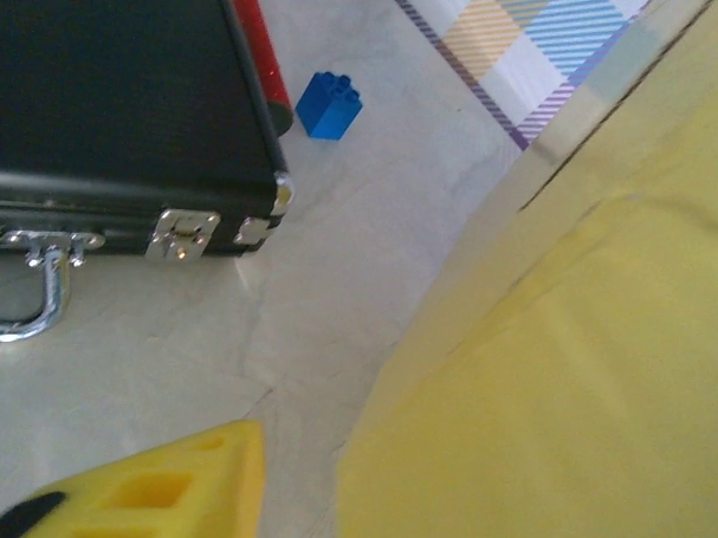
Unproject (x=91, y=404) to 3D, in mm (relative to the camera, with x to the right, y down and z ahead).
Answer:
(-111, 57, 191)

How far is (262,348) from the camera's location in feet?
0.811

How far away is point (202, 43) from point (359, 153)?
0.166 m

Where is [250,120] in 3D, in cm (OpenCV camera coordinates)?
(-5.6, -7.7, 23.8)

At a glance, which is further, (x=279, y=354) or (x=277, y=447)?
(x=279, y=354)

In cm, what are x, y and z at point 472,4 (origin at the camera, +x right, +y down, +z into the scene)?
(15.9, -37.1, 64.7)

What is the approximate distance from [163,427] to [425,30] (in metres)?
0.670

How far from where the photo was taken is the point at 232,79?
0.248 m

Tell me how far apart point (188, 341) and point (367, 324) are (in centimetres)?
11.2

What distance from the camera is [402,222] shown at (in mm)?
373

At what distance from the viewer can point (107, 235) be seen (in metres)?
0.201

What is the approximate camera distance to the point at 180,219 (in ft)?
0.681

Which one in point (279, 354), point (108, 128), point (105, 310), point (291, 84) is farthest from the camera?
point (291, 84)

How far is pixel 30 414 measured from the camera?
0.178m

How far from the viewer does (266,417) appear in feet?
0.749

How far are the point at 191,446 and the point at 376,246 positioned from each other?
269 mm

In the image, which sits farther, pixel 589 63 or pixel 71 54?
pixel 589 63

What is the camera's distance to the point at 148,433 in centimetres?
19.7

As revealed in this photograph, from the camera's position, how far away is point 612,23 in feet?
1.815

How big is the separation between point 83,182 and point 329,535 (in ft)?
0.609

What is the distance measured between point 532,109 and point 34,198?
623 millimetres

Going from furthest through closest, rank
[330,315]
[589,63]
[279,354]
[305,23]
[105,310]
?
1. [589,63]
2. [305,23]
3. [330,315]
4. [279,354]
5. [105,310]

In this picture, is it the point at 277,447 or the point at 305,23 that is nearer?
the point at 277,447
